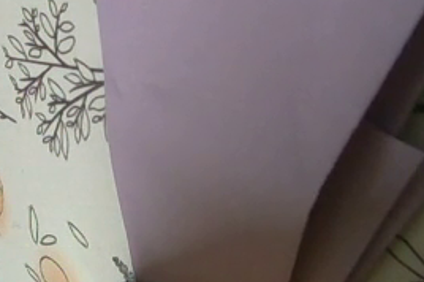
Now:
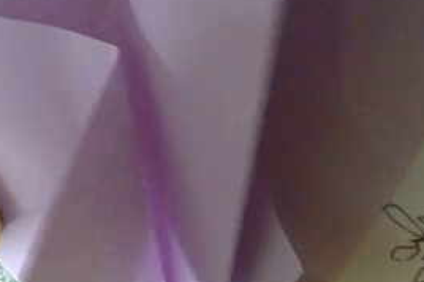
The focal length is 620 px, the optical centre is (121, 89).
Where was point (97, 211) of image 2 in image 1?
moved
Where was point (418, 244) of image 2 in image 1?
out of view
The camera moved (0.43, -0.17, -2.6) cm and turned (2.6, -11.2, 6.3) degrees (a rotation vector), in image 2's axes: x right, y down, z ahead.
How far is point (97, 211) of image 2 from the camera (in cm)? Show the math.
Same point in image 1: it moved, so can't triangulate
Estimated depth ≈ 8.1 cm
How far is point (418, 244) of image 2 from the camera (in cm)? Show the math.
Same point in image 1: out of view, so can't triangulate
Estimated depth ≈ 7.7 cm
